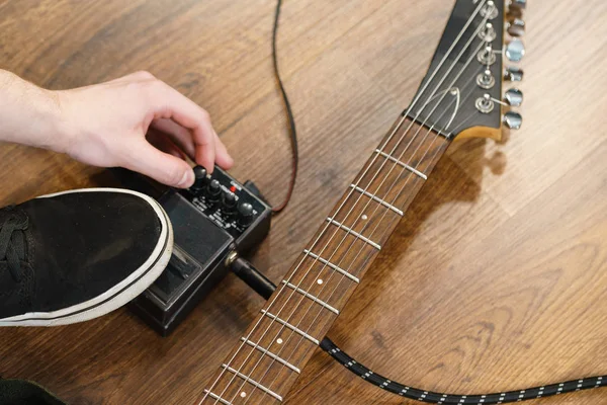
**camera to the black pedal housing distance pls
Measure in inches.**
31.4 in

